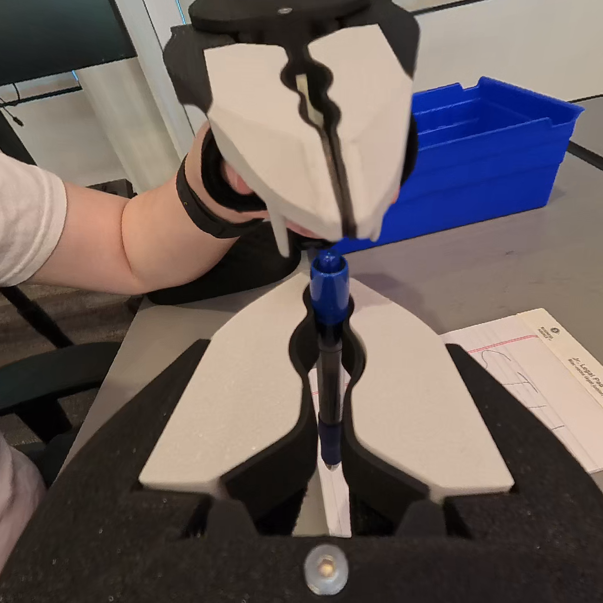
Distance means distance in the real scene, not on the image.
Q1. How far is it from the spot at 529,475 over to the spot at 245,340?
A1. 6.6 centimeters

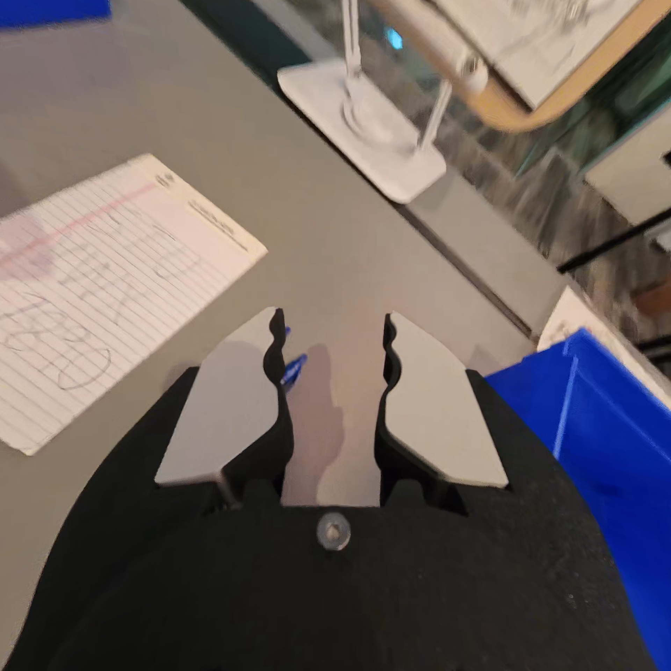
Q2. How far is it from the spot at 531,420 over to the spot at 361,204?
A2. 27.1 centimeters

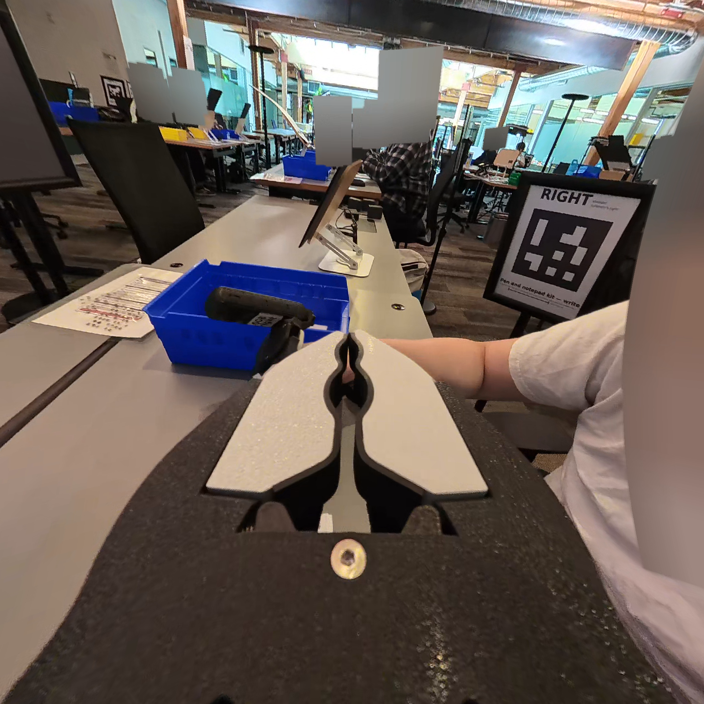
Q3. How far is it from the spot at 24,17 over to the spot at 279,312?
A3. 829.3 centimeters

